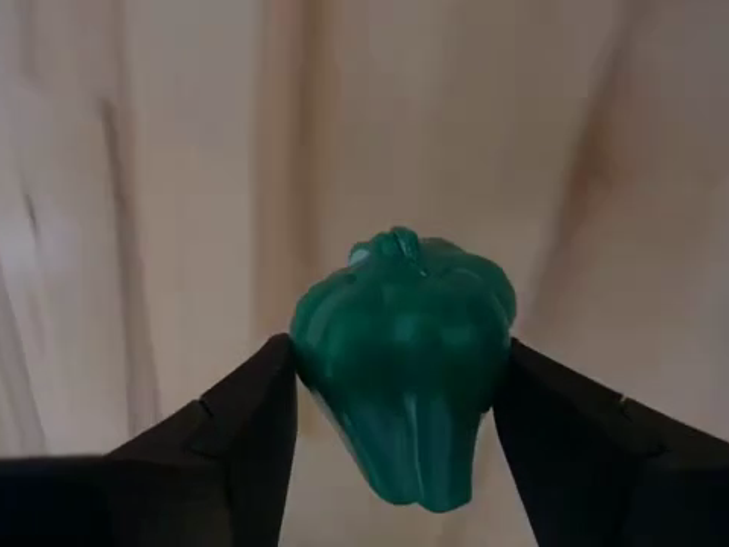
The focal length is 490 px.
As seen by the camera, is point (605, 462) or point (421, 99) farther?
point (421, 99)

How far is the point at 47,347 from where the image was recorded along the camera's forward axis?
8.55 inches

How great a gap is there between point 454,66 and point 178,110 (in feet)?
0.280

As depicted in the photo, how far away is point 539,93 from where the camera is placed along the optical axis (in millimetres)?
131

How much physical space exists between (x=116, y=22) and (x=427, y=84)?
95mm

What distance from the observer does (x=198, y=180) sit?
16.3 cm

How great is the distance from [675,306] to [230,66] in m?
0.152

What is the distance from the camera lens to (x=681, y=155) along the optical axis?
5.18 inches

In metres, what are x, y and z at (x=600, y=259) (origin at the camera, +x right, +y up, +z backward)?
(0.071, 0.004, -0.149)

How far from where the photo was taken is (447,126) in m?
0.140

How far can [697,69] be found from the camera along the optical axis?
0.401ft

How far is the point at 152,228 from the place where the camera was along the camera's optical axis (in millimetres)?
176

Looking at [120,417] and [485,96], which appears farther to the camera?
[120,417]

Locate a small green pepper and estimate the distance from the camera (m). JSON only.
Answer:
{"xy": [407, 365], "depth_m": 0.087}

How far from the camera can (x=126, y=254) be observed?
0.184 m

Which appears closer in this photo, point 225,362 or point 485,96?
point 485,96

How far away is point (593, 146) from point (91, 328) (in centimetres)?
20.1

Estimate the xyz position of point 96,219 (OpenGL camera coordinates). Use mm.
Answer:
(-100, 20, -179)
